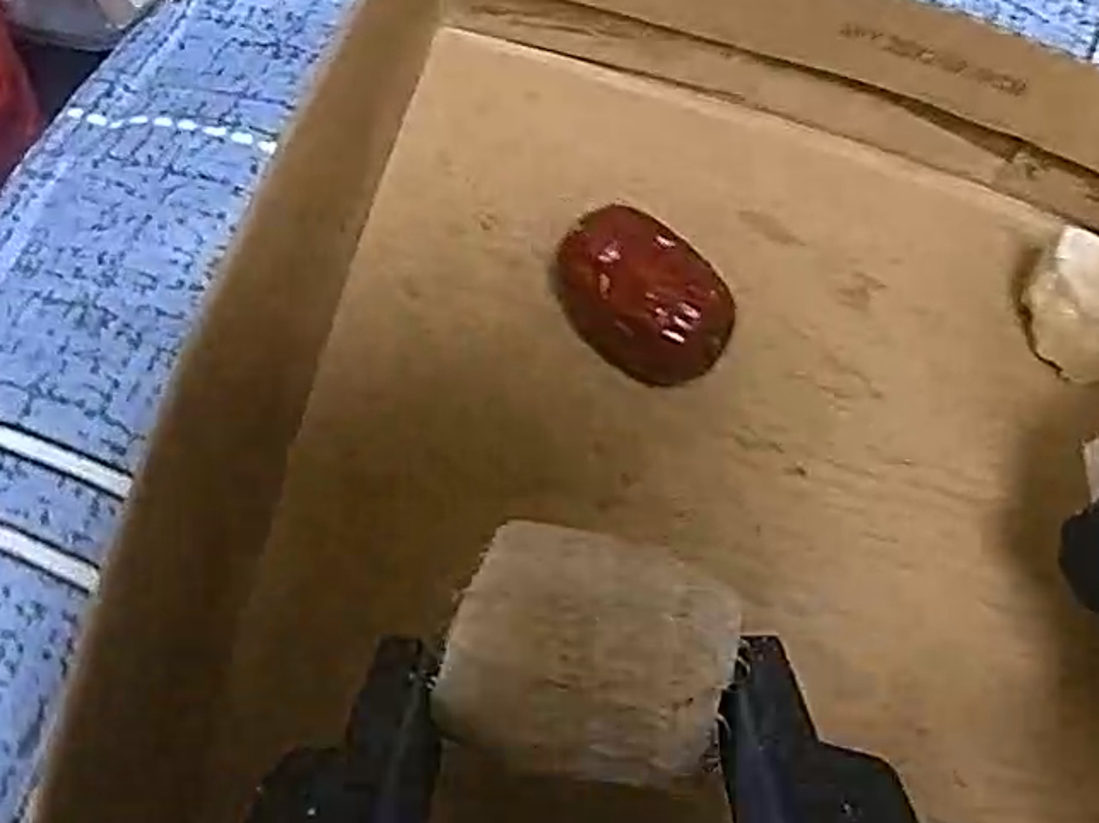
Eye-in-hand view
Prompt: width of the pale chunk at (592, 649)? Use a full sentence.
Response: To fit around the pale chunk at (592, 649), the fingers should spread 3.0 cm.

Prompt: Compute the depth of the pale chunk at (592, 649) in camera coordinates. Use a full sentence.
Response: The picture puts the pale chunk at (592, 649) at a depth of 10.8 cm.

